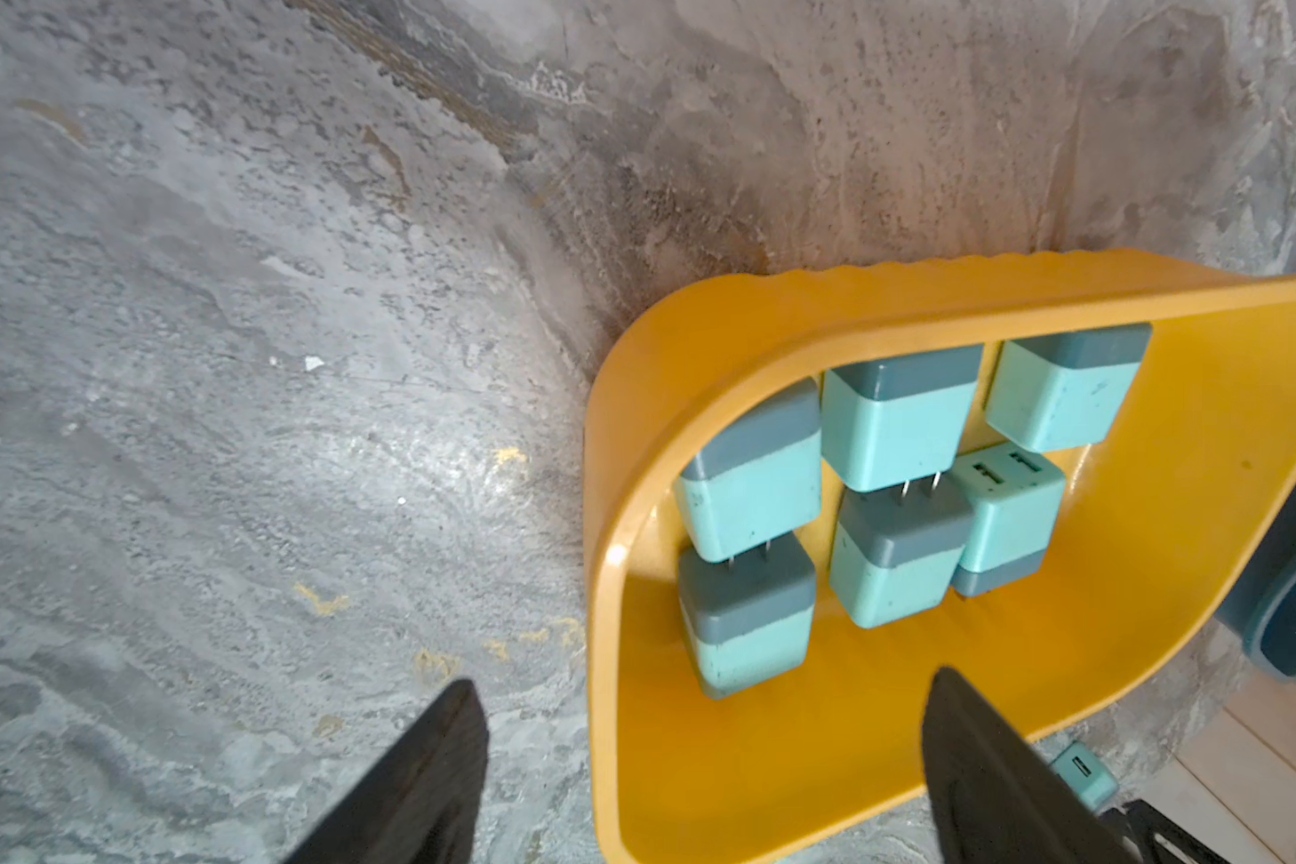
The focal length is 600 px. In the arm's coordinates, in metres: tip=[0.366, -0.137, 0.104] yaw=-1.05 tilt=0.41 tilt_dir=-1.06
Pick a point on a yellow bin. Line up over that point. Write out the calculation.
Yellow bin: pixel (606, 554)
Spot straight below the gripper: (580, 411)
Gap right in the image ≈ -0.009 m (measured in the arm's xy plane; from this camera angle, the point appears right of the landing spot)
Gap up in the image ≈ 0.013 m (measured in the arm's xy plane; from this camera angle, the point appears below the landing spot)
Image right, in the arm's axes = (cos(yaw), sin(yaw)) = (cos(-1.05), sin(-1.05)) = (0.498, -0.867)
Image up, in the arm's axes = (-sin(yaw), cos(yaw)) = (0.867, 0.498)
Move = gap right · image right + gap up · image up = -0.009 · (0.498, -0.867) + 0.013 · (0.867, 0.498) = (0.007, 0.014) m
Goal = tip + move = (0.366, -0.137) + (0.007, 0.014) = (0.373, -0.123) m
Distance to move = √(0.007² + 0.014²) = 0.016 m
Lined up to begin with (within 0.02 m)? 0.016 < 0.02, so yes
